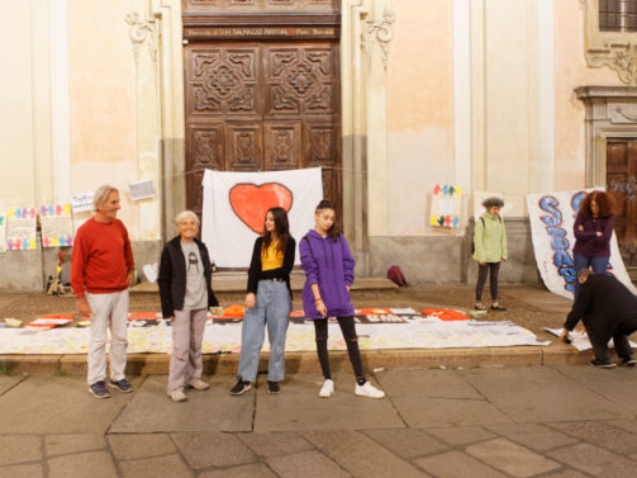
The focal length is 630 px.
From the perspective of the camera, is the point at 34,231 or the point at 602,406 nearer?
the point at 602,406

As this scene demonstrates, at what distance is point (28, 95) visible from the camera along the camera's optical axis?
11.3 m

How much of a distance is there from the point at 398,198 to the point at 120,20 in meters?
5.92

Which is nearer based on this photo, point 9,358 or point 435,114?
point 9,358

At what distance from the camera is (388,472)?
3.64m

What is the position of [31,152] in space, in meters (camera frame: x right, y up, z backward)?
(-5.16, 1.54, -11.31)

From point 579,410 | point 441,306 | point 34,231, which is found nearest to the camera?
point 579,410

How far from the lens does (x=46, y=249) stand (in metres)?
11.2

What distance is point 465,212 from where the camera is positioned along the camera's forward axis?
463 inches

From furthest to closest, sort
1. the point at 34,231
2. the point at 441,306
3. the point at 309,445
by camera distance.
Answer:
the point at 34,231
the point at 441,306
the point at 309,445

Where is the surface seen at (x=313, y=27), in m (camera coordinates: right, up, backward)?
(-0.10, 3.93, -11.97)

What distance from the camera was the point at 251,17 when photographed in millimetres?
11832

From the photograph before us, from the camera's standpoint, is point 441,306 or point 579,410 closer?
point 579,410

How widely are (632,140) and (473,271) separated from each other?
409cm

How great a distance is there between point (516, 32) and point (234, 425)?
9867 mm

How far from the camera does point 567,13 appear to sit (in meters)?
12.1

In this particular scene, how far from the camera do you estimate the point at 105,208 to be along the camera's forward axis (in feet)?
17.2

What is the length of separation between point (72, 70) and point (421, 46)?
631 cm

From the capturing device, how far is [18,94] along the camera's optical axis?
11.3 m

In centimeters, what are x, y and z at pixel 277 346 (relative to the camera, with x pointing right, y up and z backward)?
(-34, -91, -535)

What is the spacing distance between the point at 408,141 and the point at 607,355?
6426mm

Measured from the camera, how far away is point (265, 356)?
19.8 feet

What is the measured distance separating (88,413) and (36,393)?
82 centimetres
